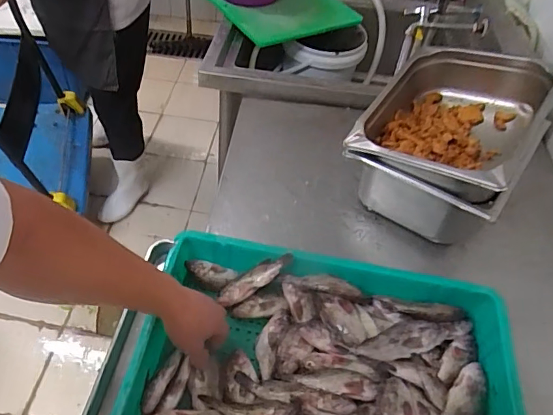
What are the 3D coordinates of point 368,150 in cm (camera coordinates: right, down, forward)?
(15.5, -9.8, 82.4)

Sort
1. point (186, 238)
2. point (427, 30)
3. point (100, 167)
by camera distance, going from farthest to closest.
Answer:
point (100, 167) → point (427, 30) → point (186, 238)

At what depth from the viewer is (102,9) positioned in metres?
1.240

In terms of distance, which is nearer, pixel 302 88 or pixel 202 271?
pixel 202 271

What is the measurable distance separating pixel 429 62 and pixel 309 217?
40.3 cm

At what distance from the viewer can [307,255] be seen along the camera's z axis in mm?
755

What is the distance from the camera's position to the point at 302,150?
3.558ft

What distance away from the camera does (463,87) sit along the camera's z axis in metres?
1.007

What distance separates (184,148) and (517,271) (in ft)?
5.423

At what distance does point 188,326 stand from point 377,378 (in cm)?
28.9

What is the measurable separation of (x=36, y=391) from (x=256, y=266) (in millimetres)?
1054

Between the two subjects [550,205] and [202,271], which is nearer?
[202,271]

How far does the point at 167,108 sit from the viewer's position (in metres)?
2.386

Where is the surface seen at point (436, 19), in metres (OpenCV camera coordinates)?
(0.508, -0.607, 1.562)

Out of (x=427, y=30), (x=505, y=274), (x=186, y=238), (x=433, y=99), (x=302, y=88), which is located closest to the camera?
(x=186, y=238)

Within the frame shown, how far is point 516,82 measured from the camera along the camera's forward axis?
3.157ft

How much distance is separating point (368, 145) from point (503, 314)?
32.9cm

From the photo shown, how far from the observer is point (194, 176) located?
2.010 m

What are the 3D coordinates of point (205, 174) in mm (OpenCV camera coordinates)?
(-320, -145, 2012)

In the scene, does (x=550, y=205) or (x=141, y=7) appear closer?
(x=550, y=205)

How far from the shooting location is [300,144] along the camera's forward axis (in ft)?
3.623

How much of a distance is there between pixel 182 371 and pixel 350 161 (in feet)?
1.961

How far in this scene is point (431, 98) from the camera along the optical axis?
1.031 meters
